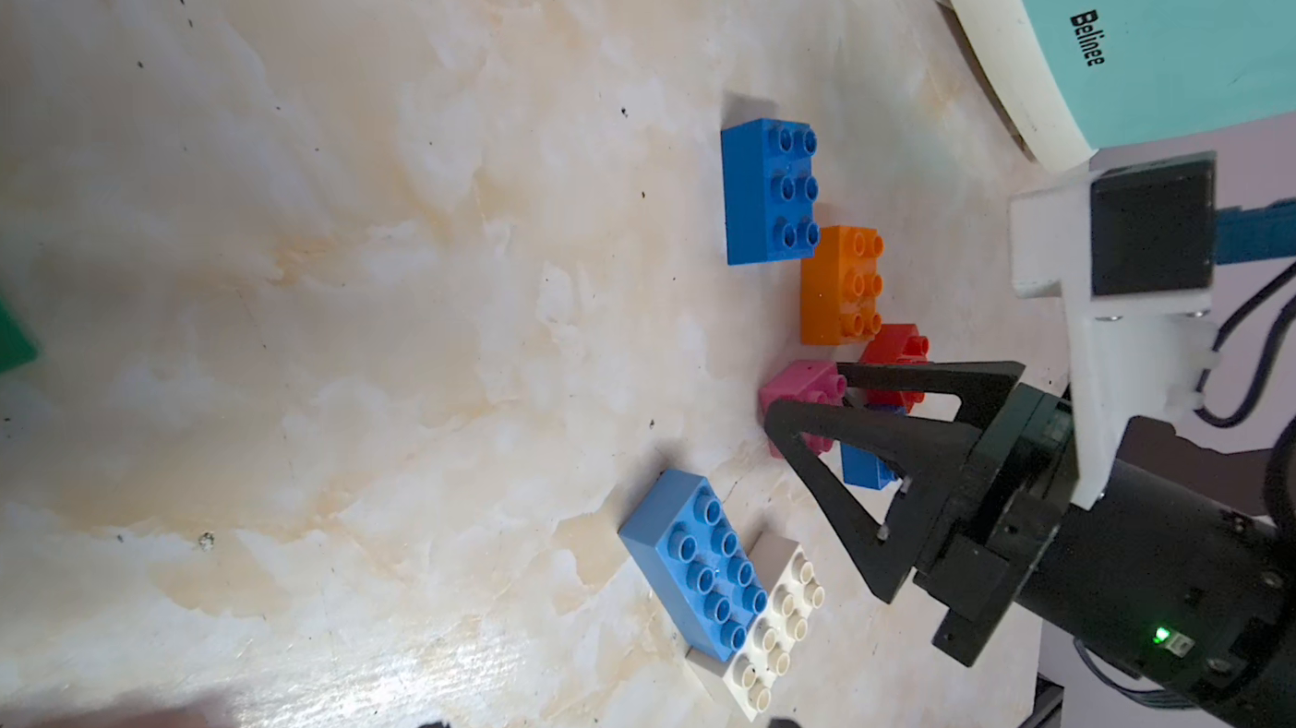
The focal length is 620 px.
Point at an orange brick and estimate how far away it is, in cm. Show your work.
Pixel: (843, 285)
Edges: (801, 285), (881, 286)
Span in the image = sqrt((881 - 801)^2 + (286 - 285)^2) = 80 px
Physical span ≈ 3.6 cm
Distance = focal length * physical span / span in the image = 620 * 3.6 / 80 = 27.9 cm
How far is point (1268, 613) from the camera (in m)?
0.179
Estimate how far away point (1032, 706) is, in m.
0.574
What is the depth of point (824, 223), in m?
0.286
